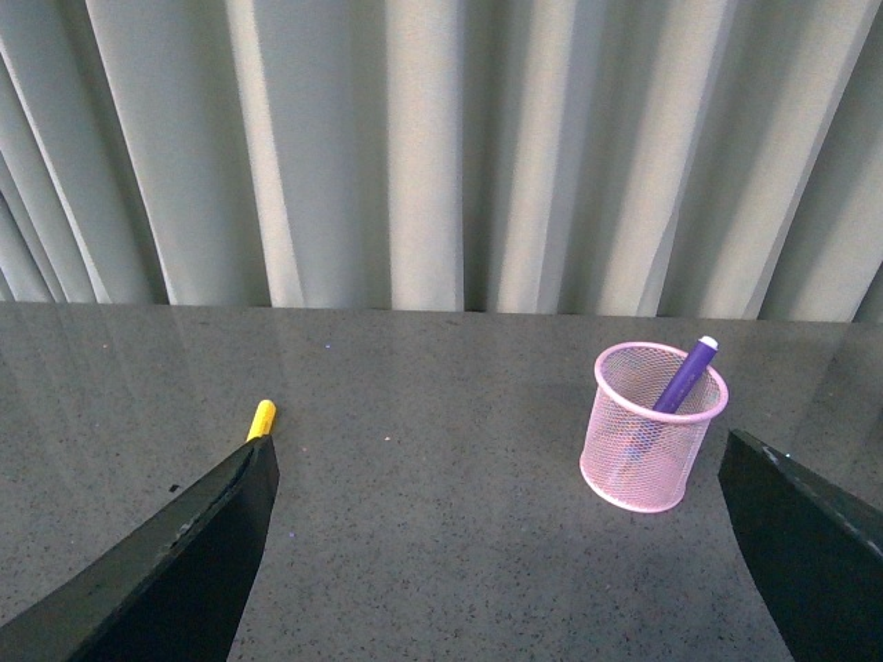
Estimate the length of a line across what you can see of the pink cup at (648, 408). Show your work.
True size ≈ 12.5 cm
Edge pixels: (607, 499), (676, 349)
Apparent size = √((676 - 607)² + (499 - 349)²) = 165 px
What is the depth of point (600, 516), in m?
0.402
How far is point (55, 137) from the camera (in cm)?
54.5
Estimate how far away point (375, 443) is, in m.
0.464
